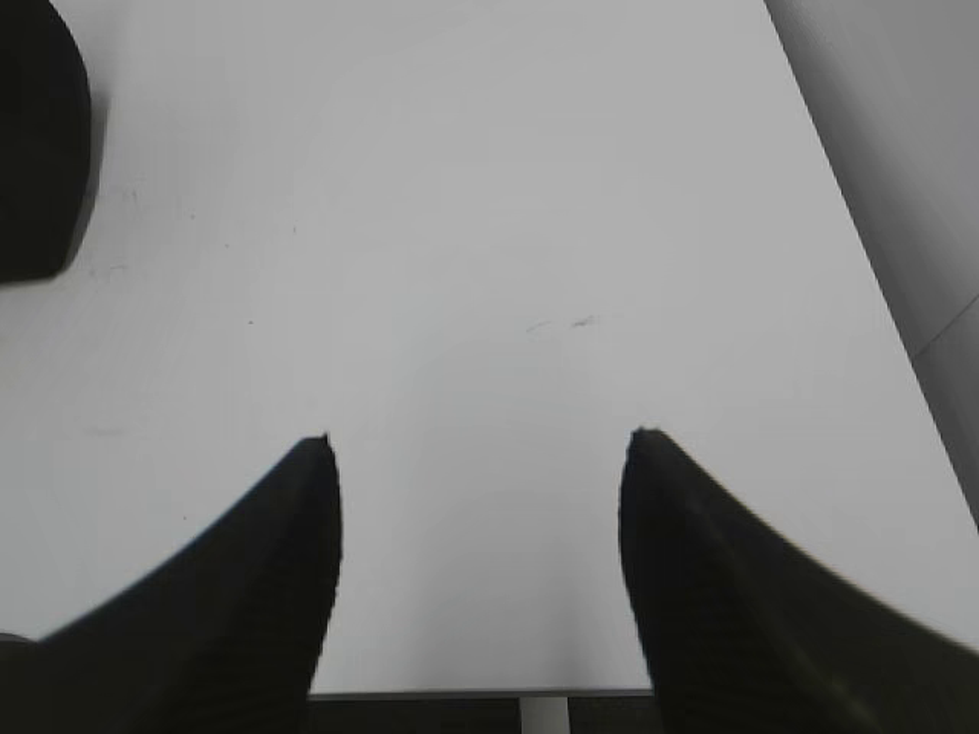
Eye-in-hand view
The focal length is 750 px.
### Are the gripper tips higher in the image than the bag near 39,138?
no

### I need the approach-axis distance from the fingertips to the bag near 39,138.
283 millimeters

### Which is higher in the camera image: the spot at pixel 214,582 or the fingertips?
the fingertips

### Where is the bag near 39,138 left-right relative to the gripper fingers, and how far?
213 millimeters to the left

